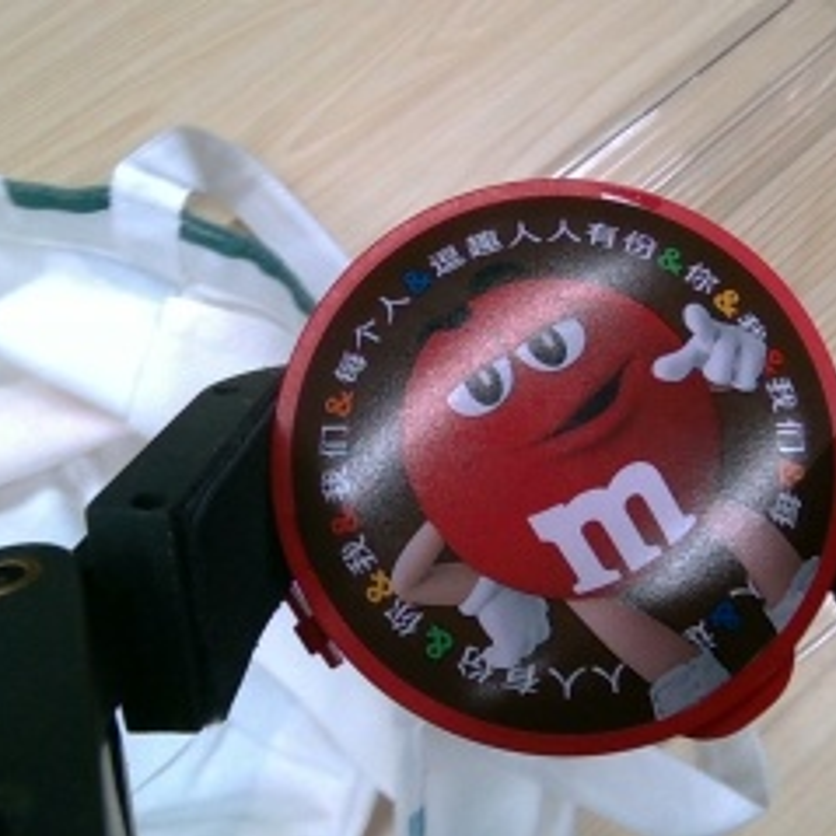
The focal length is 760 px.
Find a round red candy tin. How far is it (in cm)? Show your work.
Position in the image: (564, 428)
Edges: (563, 180), (563, 750)
Size in pixels = 750 - 180 = 570 px
Physical size ~ 5.7 cm
Depth = focal length * physical size / size in pixels = 760 * 5.7 / 570 = 7.6 cm
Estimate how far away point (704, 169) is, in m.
0.331
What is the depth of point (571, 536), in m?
0.073
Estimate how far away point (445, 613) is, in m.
0.073
